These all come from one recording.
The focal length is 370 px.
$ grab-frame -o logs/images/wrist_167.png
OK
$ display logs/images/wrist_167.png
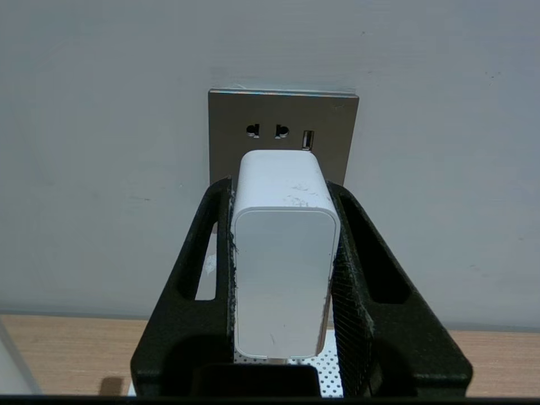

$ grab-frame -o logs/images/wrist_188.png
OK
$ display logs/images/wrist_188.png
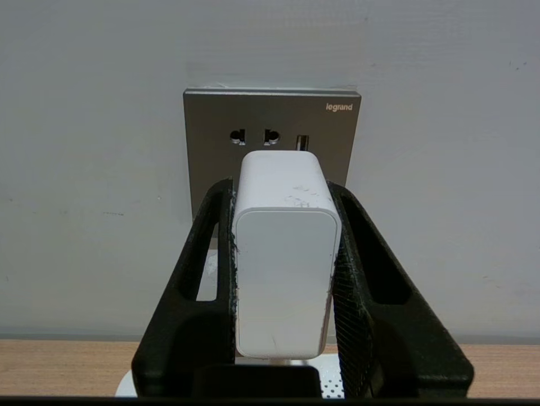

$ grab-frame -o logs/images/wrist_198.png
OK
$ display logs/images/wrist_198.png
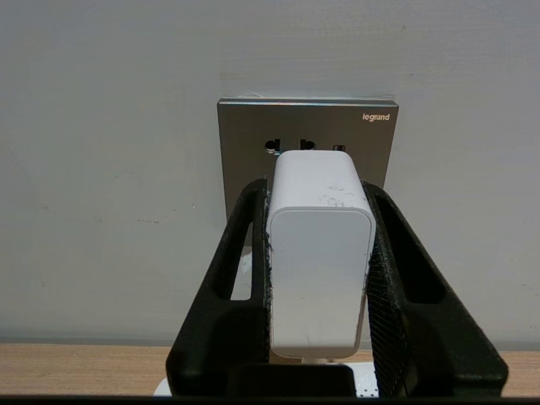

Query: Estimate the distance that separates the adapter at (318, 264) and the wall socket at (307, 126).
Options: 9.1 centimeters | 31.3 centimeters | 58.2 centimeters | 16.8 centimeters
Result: 9.1 centimeters
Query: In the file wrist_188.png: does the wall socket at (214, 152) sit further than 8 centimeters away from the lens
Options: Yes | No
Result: Yes
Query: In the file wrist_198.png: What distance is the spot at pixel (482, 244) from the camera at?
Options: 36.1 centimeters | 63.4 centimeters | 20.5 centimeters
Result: 20.5 centimeters
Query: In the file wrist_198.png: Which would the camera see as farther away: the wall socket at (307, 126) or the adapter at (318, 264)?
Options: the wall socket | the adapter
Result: the wall socket
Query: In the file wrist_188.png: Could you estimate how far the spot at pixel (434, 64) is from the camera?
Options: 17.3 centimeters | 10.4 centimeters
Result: 17.3 centimeters
